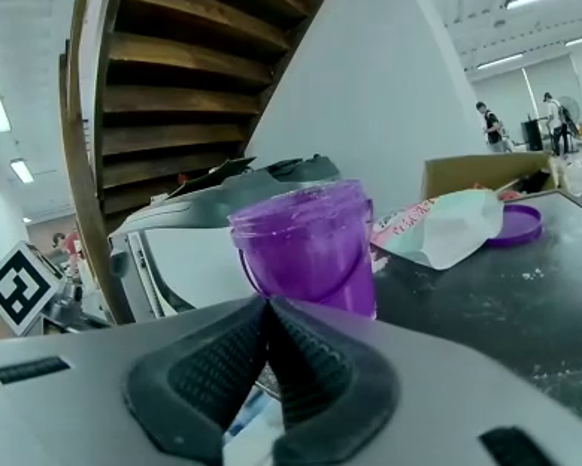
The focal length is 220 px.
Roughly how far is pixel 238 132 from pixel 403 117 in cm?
132.4

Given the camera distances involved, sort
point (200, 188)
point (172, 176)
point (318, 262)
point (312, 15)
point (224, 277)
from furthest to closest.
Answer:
point (172, 176) → point (312, 15) → point (200, 188) → point (224, 277) → point (318, 262)

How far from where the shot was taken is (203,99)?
4.084 ft

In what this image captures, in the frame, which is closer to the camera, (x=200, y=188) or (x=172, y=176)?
(x=200, y=188)

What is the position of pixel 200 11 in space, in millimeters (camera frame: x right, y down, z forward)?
(-434, -1060, 712)

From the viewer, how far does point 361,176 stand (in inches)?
58.00

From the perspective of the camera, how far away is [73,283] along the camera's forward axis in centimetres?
20.3

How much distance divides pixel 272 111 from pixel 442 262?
1.691 meters

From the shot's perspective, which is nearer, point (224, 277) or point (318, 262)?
point (318, 262)

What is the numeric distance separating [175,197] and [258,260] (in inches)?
20.31

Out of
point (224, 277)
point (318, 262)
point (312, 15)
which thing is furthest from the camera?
point (312, 15)

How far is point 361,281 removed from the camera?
24.2 cm

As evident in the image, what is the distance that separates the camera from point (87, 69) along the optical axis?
0.851 meters

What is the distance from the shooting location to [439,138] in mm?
1139

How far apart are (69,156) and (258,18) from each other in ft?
5.028

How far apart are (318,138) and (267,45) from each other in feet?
2.445

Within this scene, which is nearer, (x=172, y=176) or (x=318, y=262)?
(x=318, y=262)

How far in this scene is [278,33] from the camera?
1.178 meters

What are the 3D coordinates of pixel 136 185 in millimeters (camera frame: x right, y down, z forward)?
(-1142, -311, 1421)

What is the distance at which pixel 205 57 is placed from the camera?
998 mm

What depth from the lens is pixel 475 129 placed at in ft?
3.977

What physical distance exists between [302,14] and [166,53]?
0.971 meters

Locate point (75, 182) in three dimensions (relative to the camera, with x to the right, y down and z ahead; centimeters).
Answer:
(-135.3, -25.2, 103.8)
